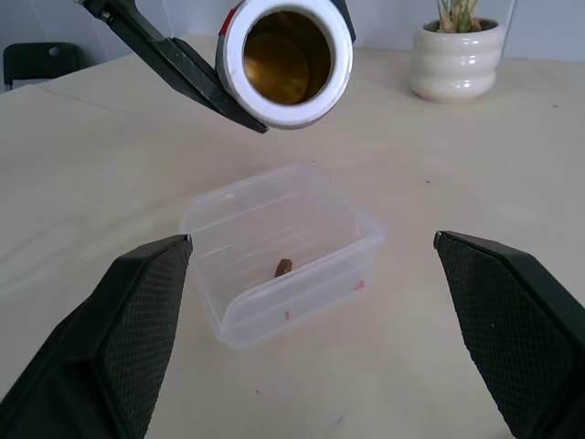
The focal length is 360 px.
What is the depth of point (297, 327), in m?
0.204
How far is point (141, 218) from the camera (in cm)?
31.0
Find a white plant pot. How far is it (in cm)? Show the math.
Location: (455, 58)
Opposite edges: (411, 60), (499, 60)
Apparent size = 499 - 411 = 88 px
Real size: about 9.7 cm
Depth = focal length * real size / apparent size = 360 * 9.7 / 88 = 39.7 cm
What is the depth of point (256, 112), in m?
0.136
